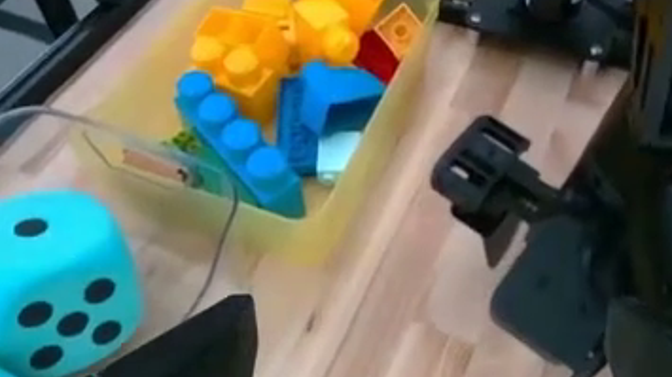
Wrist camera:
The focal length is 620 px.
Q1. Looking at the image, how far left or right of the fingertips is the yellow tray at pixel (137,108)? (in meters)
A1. 0.196 m left.

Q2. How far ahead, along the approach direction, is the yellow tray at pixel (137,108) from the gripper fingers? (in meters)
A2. 0.364 m.

